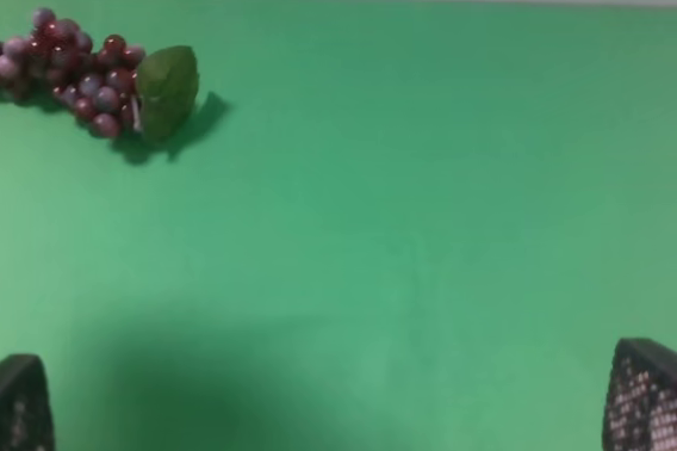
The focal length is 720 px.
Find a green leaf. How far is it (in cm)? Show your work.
Pixel: (167, 88)
Edge pixels: (164, 47), (170, 137)
Size in the image = √((170 − 164)² + (137 − 47)²) = 90 px
True size ≈ 7.2 cm
Depth = focal length × true size ÷ size in the image = 720 × 7.2 ÷ 90 = 57.6 cm
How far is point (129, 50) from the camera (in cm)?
56.1
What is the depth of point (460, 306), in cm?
47.4
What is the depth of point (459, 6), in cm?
65.5
